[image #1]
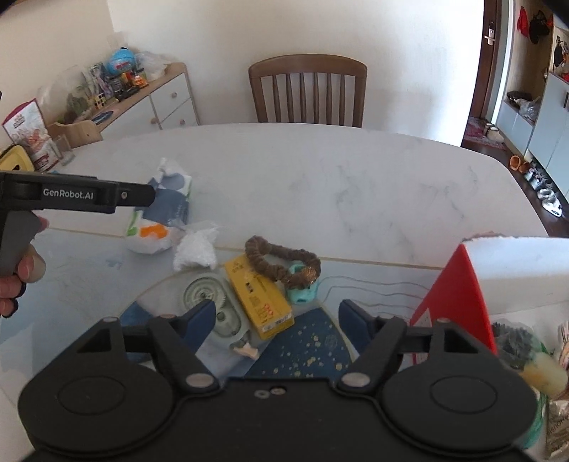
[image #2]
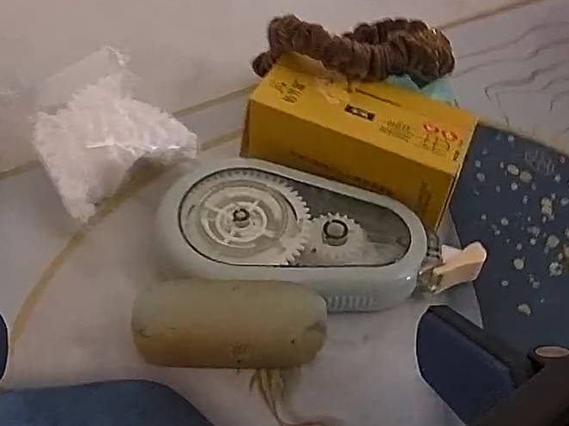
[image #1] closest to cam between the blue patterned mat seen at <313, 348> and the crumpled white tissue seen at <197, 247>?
The blue patterned mat is closer.
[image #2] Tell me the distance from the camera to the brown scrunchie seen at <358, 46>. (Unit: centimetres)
Roughly 20.3 cm from the viewpoint.
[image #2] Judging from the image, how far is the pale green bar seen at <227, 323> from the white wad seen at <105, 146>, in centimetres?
About 7.4 cm apart.
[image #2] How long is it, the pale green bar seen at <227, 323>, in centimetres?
About 5.1 cm.
